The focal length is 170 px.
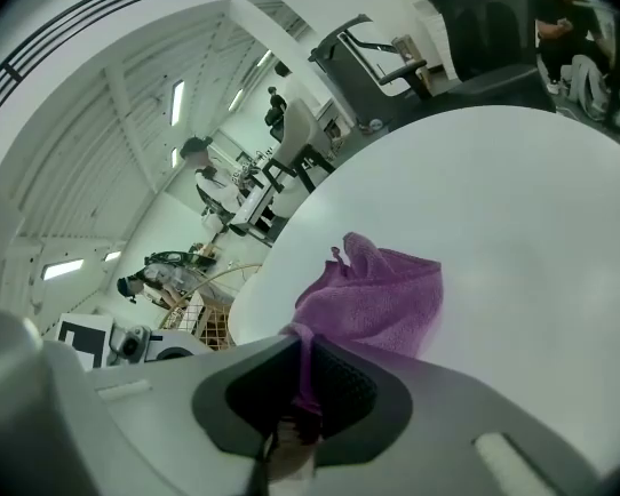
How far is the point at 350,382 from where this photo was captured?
0.067 m

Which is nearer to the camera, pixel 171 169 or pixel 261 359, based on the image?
pixel 261 359

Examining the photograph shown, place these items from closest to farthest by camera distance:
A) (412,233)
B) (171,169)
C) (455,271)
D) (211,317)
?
1. (455,271)
2. (412,233)
3. (211,317)
4. (171,169)

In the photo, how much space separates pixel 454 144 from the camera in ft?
0.458

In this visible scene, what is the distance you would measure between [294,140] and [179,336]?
1.133 m

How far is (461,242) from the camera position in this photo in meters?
0.105

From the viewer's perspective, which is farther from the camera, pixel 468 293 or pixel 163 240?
pixel 163 240

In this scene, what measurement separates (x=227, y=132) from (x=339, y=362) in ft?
19.110

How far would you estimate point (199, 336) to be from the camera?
114.1 centimetres

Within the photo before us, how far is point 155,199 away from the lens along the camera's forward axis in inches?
158.15

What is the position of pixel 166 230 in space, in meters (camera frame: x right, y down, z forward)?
(-4.373, -0.580, 4.362)

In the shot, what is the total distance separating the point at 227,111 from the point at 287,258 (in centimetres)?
605.6

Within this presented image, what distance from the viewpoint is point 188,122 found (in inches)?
132.70

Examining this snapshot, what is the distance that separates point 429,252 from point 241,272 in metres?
3.208

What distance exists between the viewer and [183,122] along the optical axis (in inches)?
126.81

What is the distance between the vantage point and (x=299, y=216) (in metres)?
0.299

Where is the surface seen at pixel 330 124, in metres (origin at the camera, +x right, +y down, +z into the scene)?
(0.282, -1.752, 2.143)

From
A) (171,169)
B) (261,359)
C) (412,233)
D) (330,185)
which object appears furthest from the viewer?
(171,169)

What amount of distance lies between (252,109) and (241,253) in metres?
3.868

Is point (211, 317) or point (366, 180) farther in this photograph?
point (211, 317)

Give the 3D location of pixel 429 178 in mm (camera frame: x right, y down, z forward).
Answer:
(121, -71, 150)

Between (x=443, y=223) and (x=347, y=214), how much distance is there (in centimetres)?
11.5

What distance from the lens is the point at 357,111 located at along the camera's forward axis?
5.604ft
